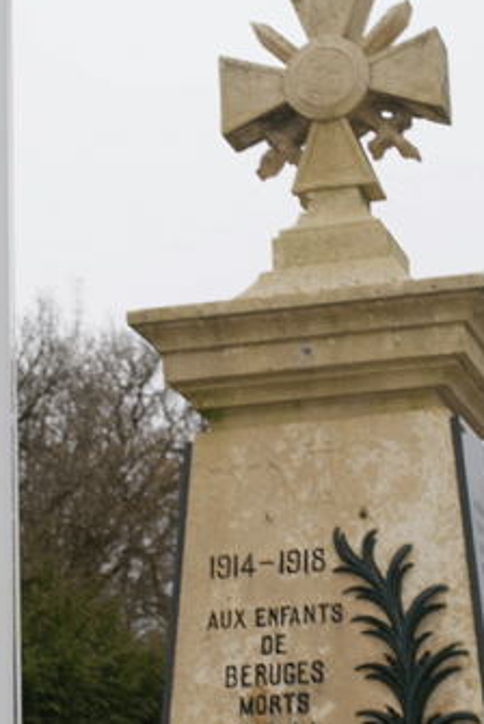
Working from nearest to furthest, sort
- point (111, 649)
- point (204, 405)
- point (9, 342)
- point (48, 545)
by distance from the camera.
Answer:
point (9, 342) → point (204, 405) → point (111, 649) → point (48, 545)

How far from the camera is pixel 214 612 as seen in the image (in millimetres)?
4761

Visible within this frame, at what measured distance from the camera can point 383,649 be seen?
4.59 m

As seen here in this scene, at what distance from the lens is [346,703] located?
180 inches

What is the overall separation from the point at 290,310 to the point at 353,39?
98 centimetres

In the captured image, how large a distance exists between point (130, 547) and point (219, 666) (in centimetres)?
1713

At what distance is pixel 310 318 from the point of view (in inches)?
191

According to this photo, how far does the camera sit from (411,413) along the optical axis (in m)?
4.81

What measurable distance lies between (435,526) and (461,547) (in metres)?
0.09

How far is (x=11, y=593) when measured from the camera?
12.9ft

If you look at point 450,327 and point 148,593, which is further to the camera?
point 148,593

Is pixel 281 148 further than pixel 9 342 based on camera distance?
Yes

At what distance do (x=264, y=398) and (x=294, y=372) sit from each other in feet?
0.43

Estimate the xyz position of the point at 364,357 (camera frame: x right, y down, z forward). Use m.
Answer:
(0.33, -0.01, 4.81)

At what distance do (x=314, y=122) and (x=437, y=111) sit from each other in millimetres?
368

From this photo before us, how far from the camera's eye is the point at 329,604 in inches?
184

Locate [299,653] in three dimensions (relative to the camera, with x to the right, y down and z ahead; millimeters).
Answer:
(152, 773, 4656)

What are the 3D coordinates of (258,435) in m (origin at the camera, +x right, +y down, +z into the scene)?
(0.05, 0.20, 4.92)

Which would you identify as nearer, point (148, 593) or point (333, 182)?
point (333, 182)

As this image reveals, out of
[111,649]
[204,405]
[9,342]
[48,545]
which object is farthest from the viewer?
[48,545]

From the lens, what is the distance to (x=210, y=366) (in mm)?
4937

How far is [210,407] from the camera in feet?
16.3

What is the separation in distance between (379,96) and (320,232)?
45 cm
